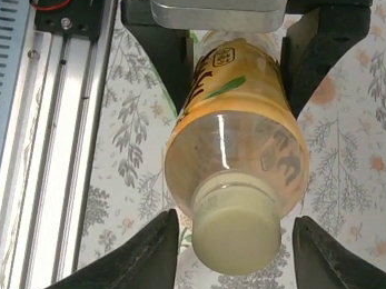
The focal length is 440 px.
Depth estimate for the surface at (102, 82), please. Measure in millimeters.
518mm
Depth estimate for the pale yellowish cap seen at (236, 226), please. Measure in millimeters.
144mm
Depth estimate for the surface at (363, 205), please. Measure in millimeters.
508mm
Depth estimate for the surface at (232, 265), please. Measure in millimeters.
149mm
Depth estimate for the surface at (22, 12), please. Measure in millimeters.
528mm
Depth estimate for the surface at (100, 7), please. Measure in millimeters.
535mm
